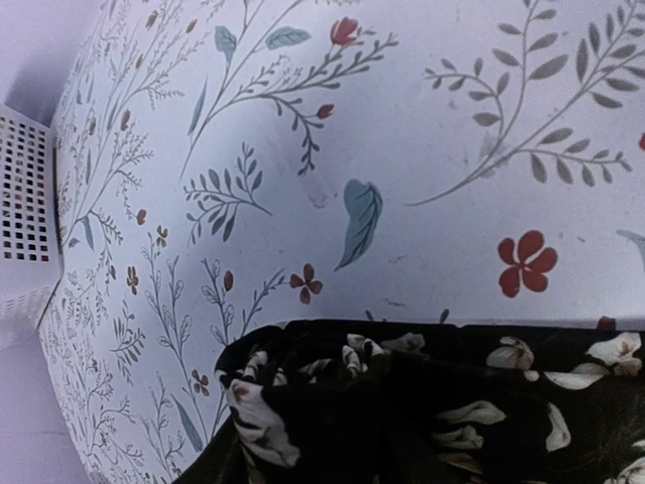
### Horizontal alignment with the white basket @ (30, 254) requires moving which way, left or right?
left

### how far do the fingers have to go forward to get to the white basket
I need it in millimeters. Leave out the unit.
149

